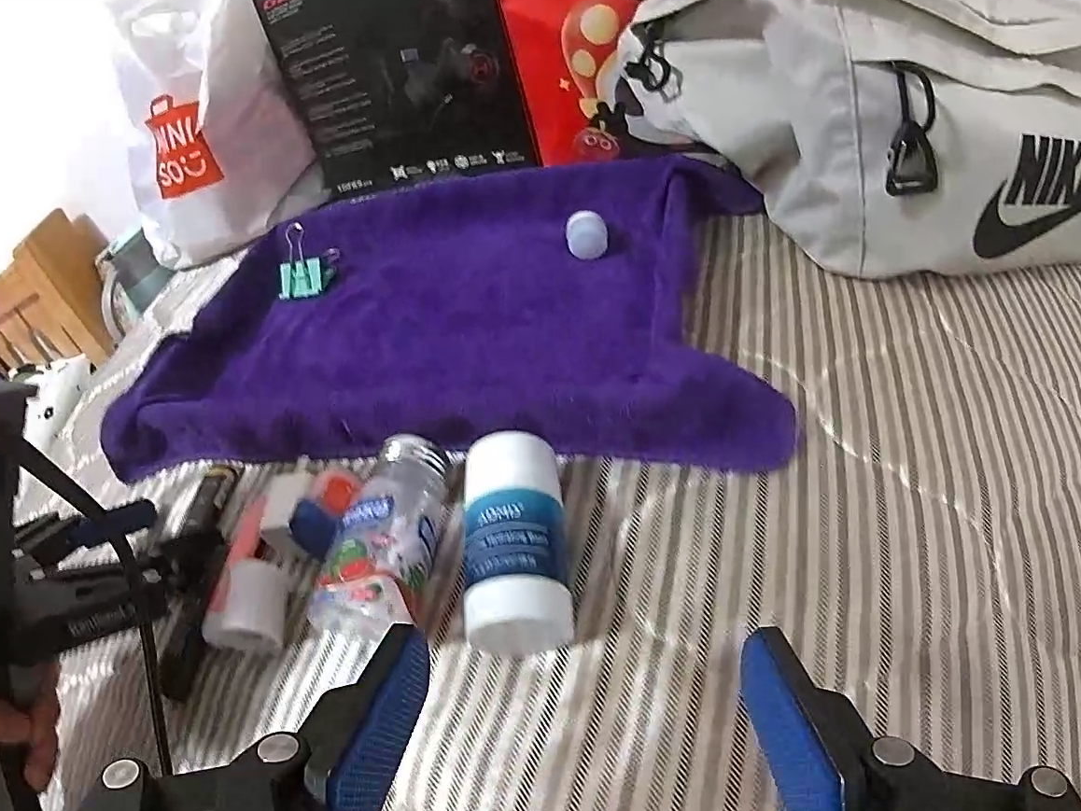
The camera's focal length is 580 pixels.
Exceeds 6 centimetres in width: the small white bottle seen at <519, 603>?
Nope.

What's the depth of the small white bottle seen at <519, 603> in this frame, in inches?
6.8 inches, roughly.

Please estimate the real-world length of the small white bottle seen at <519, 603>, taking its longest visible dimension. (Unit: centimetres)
8.0 centimetres end to end.

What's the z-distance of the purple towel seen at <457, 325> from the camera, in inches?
11.9 inches.

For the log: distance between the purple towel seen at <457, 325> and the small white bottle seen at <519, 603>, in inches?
That's roughly 7.4 inches.

